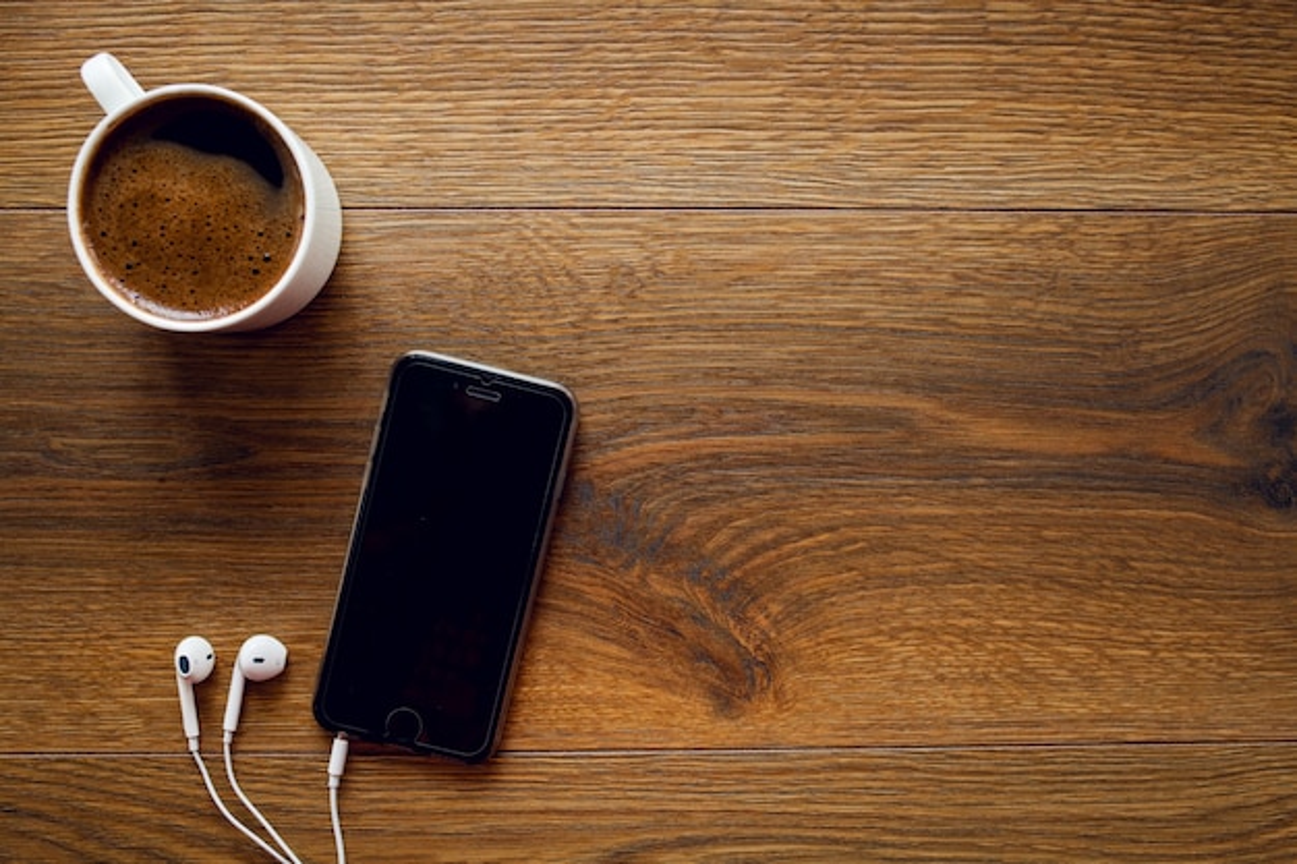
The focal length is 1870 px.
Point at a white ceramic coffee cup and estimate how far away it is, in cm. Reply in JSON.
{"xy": [313, 206], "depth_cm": 62.8}
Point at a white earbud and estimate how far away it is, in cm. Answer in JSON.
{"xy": [189, 676], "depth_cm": 66.1}
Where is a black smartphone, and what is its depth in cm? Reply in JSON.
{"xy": [446, 556], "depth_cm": 67.2}
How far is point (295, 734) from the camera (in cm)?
67.5
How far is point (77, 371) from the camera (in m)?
0.668
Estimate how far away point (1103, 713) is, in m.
0.681
